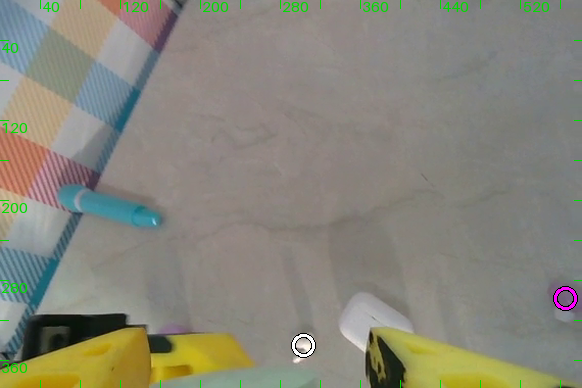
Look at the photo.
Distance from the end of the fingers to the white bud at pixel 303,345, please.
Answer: 30.2 centimetres, roughly.
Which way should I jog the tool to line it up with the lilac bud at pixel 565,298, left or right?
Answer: I'm going with right.
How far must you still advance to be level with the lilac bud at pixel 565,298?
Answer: About 15.2 centimetres.
